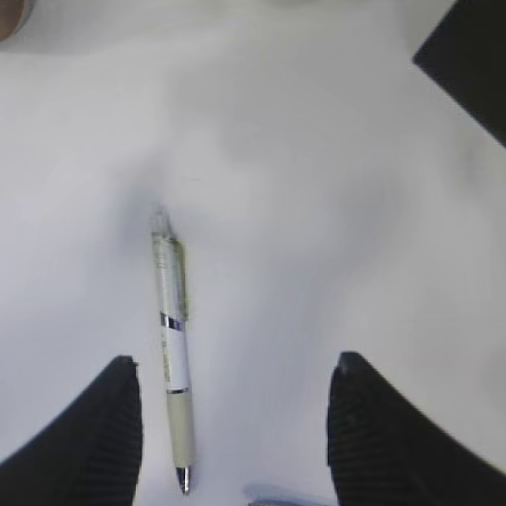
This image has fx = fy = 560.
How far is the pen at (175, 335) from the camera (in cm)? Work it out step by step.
Actual span ≈ 15.1 cm
Endpoints: (164, 210), (189, 492)
Apparent span = √((189 − 164)² + (492 − 210)²) = 283 px
Depth = focal length × actual span / apparent span = 560 × 15.1 / 283 = 29.9 cm
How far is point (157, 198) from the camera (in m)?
0.31
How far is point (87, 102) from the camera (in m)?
0.31
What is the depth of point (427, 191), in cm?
30.3
